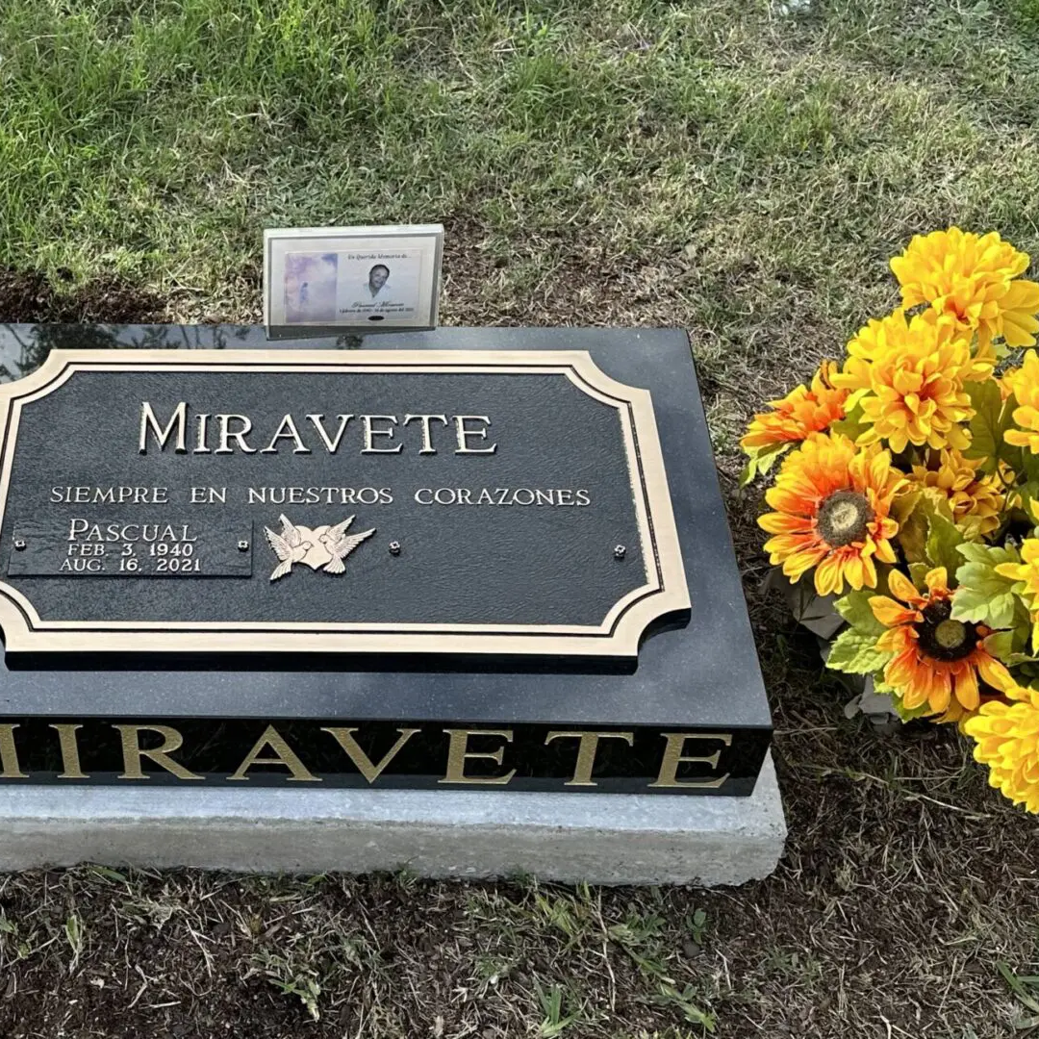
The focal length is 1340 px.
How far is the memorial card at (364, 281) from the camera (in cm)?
267.0
